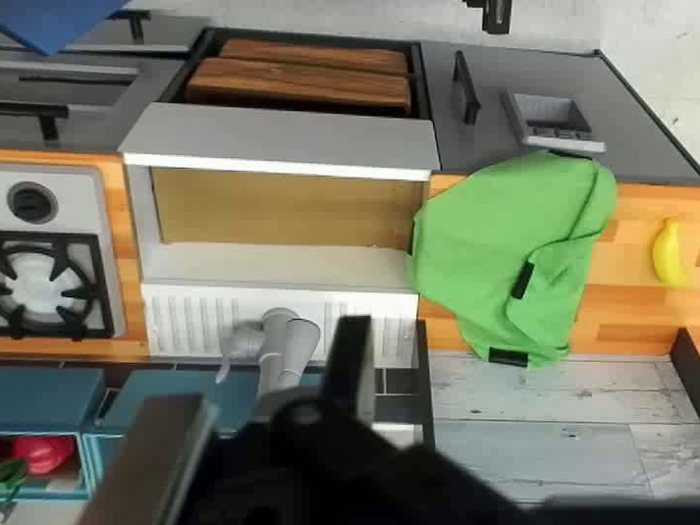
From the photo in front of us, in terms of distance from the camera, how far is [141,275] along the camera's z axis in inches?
35.36

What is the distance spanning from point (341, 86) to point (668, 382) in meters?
0.609

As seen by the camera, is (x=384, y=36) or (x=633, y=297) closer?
(x=633, y=297)

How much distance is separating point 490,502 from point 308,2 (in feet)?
4.067

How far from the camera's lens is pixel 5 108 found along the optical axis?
89.6 cm

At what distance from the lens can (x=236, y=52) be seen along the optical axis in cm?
116.5

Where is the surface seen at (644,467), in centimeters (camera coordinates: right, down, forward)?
(33.2, 23.3, 77.8)

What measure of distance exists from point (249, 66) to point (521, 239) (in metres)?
0.511

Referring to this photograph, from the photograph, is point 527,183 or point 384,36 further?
point 384,36

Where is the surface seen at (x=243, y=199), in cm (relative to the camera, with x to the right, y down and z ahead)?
(-12.7, -7.7, 91.2)

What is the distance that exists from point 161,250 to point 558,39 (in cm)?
75.4

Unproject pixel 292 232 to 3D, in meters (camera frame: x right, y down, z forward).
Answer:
(-0.072, -0.039, 0.942)

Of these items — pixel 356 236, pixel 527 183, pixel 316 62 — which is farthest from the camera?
pixel 316 62

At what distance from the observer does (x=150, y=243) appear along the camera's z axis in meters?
0.920

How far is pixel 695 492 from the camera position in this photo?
0.746 metres

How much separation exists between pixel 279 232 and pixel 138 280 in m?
0.175

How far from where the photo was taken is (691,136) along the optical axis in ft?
4.227

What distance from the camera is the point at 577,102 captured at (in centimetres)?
99.3

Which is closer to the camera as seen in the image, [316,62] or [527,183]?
[527,183]

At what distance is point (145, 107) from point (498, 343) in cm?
54.0

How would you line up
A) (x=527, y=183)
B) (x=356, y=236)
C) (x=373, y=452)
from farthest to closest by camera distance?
1. (x=356, y=236)
2. (x=527, y=183)
3. (x=373, y=452)

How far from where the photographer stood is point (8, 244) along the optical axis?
84.9 centimetres

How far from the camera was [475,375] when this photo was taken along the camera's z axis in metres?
0.910
